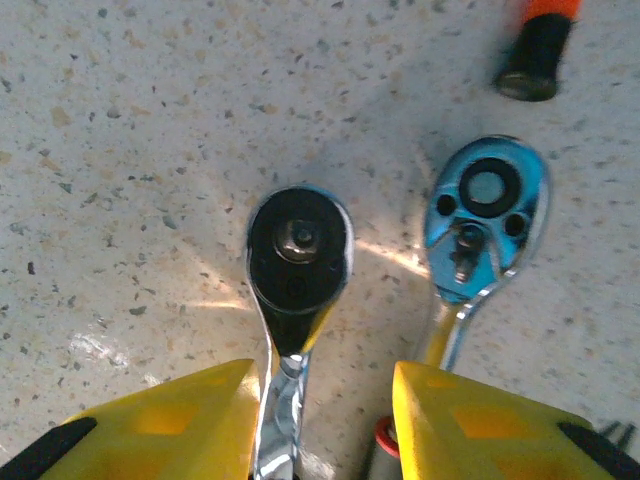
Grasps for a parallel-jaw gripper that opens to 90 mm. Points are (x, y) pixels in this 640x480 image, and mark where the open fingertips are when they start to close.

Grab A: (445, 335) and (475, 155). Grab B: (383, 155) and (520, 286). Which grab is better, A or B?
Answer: B

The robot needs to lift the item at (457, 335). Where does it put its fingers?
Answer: [[378, 250], [537, 253]]

